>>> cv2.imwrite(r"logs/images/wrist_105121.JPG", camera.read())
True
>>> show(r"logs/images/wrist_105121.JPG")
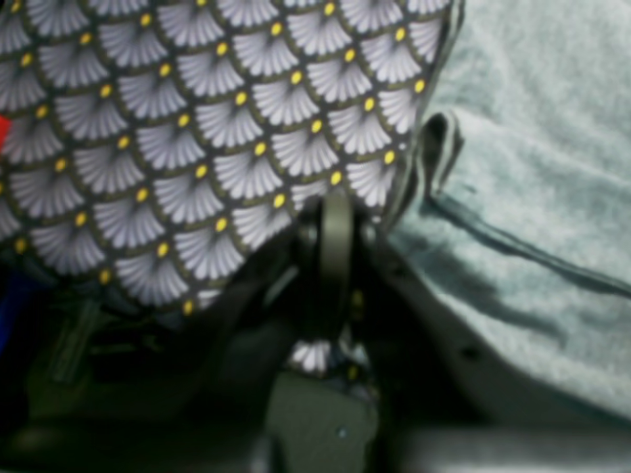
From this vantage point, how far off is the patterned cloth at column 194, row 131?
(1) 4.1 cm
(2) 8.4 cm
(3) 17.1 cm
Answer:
3
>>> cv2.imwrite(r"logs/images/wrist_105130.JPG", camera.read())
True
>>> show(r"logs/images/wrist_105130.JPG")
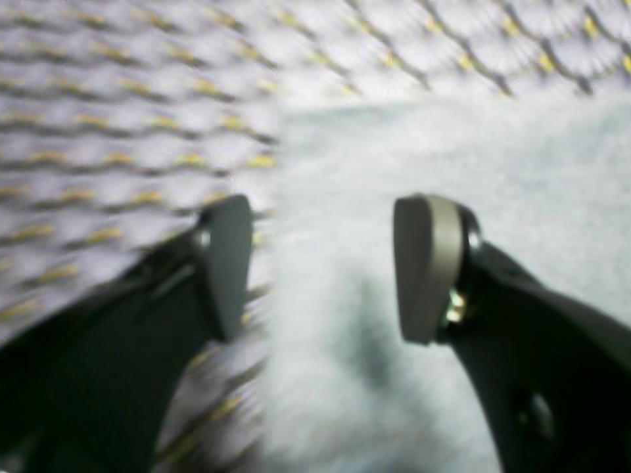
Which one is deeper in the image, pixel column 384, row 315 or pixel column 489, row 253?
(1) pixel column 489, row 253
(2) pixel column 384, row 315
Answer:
2
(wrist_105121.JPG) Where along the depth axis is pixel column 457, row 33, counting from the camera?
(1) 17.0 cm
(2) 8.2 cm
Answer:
1
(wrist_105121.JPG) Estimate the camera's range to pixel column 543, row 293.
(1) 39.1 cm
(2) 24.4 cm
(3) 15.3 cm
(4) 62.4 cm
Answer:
3
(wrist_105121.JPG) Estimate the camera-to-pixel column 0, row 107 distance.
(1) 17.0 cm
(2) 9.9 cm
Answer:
1
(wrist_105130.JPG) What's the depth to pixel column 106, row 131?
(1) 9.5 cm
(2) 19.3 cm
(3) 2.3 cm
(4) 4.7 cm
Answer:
2
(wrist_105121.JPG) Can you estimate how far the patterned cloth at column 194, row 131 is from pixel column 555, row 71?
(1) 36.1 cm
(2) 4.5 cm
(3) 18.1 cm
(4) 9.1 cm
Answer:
3
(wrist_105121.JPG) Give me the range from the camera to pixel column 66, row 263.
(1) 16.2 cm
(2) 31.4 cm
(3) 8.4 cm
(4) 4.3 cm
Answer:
1
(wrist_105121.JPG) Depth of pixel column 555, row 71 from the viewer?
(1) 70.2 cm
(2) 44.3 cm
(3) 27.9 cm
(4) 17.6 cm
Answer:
4
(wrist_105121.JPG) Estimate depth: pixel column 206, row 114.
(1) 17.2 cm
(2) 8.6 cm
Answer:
1
